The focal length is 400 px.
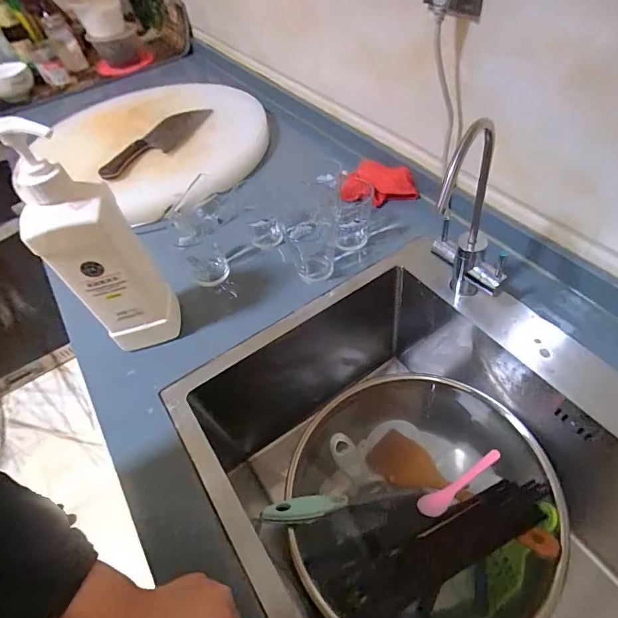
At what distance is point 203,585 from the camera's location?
1.072ft

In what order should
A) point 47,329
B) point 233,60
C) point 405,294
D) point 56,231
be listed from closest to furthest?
1. point 56,231
2. point 47,329
3. point 405,294
4. point 233,60

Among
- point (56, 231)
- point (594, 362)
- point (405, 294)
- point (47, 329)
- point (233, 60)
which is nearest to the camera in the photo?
point (56, 231)

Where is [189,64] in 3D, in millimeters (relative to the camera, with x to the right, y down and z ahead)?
(-370, -766, 1285)

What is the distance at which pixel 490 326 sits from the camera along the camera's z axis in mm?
508

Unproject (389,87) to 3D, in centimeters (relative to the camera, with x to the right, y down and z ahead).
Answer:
(15.3, -41.5, 74.3)

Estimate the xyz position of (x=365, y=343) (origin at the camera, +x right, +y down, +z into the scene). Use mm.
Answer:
(114, 69, 781)

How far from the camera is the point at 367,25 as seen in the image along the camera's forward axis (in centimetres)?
64.6

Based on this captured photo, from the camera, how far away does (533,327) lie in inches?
19.22

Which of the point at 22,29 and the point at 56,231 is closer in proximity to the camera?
the point at 56,231

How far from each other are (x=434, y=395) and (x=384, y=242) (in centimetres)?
24.5

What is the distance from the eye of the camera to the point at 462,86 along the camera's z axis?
51.0 centimetres

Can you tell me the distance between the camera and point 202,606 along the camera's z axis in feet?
1.018

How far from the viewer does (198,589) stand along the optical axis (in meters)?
0.323

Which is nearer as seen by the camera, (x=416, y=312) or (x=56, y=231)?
(x=56, y=231)

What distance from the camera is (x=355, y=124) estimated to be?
0.768 m

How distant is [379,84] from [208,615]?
83.2 centimetres

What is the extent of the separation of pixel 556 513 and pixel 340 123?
2.420ft

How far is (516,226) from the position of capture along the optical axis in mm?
544

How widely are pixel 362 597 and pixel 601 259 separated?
50.1cm

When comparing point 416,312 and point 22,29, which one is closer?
point 416,312

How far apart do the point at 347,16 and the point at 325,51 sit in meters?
0.170

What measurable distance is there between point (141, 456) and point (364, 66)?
0.765 m
